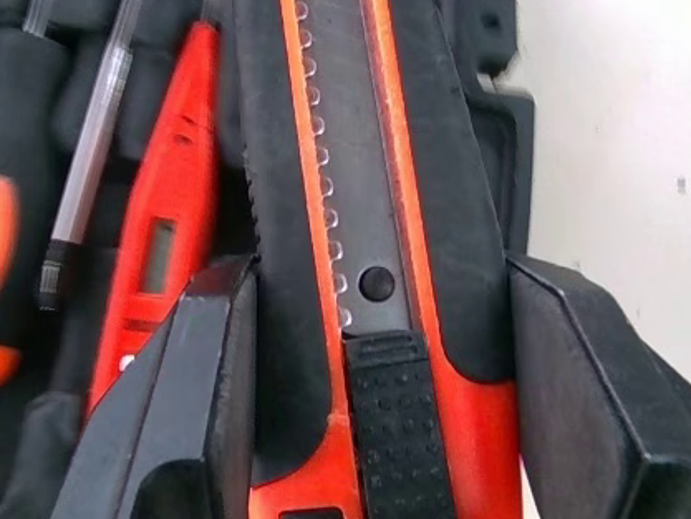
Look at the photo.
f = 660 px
In the actual world, the orange-and-black utility knife near 358,174 is how far from the slim red screwdriver near 161,242?
A) 34 mm
B) 57 mm
B) 57 mm
How far into the scene is the slim red screwdriver near 161,242, counting from the camera?
A) 209 mm
B) 141 mm
B) 141 mm
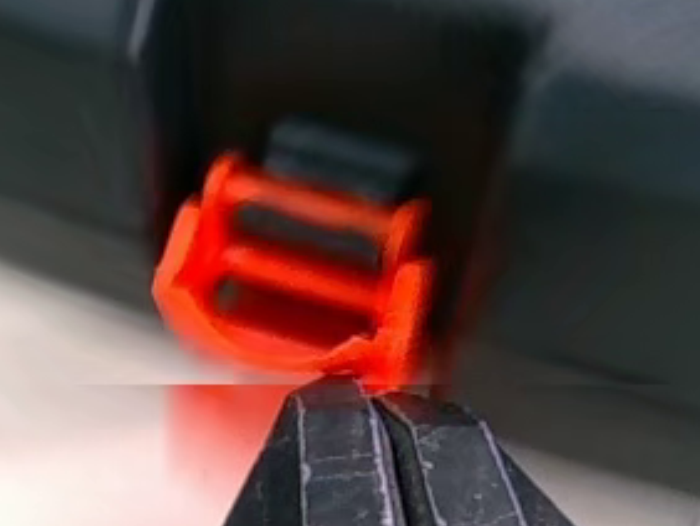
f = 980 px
In the actual world, the spot at 88,455 is how far from the spot at 343,140?
A) 129 mm
B) 59 mm
B) 59 mm
How far into the scene is the orange latch near 294,269, counting from the camera?
A) 249 mm
B) 114 mm
B) 114 mm
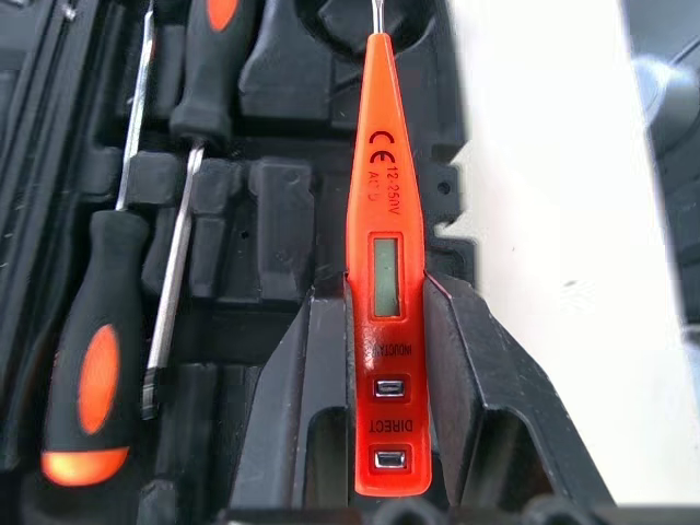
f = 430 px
In the actual world, the spot at 498,396 is how far from the slim red screwdriver near 383,251?
A) 153 mm
B) 41 mm
C) 64 mm
D) 99 mm
B) 41 mm
How far into the scene is the slim red screwdriver near 383,251, counting from the camera?
A) 58 mm
B) 93 mm
B) 93 mm
